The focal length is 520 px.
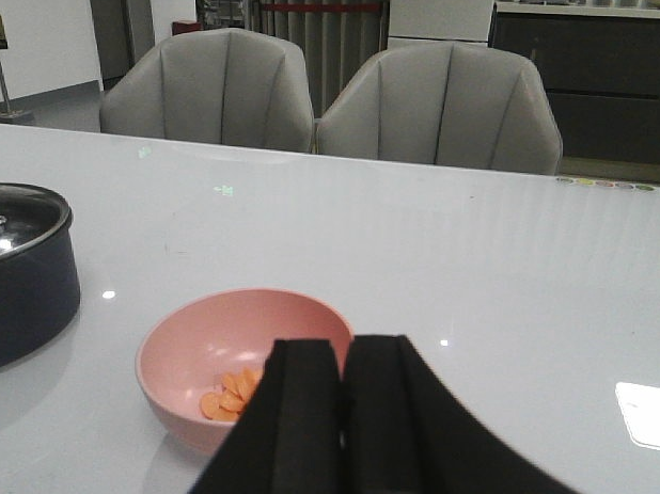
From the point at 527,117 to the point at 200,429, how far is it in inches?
35.89

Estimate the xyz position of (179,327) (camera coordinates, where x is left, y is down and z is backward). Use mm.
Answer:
(107, 57, -377)

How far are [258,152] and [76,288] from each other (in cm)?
51.2

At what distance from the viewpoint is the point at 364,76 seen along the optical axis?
3.666 feet

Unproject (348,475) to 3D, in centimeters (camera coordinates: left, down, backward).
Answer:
(-0.3, 3.5, -8.2)

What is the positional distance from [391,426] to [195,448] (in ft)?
0.821

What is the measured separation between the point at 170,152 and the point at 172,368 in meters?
0.607

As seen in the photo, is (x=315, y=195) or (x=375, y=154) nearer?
(x=315, y=195)

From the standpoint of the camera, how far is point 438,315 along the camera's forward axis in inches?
18.62

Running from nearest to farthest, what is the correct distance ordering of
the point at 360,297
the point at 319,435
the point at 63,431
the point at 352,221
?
the point at 319,435 → the point at 63,431 → the point at 360,297 → the point at 352,221

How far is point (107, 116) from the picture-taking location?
114.6 centimetres

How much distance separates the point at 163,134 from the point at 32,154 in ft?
1.260

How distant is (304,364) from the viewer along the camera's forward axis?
102 mm

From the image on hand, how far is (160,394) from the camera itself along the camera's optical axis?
342 mm

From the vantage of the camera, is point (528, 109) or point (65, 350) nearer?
point (65, 350)

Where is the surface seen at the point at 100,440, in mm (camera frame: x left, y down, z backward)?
(144, 121, -336)

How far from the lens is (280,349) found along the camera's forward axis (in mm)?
107

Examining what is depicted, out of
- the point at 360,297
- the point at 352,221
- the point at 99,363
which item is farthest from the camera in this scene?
the point at 352,221

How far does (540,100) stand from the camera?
1.004m

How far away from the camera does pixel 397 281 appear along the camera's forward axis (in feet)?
1.723

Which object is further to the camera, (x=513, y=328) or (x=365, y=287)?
(x=365, y=287)

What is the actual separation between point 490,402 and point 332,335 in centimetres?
12.2

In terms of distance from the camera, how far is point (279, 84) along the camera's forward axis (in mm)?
1140
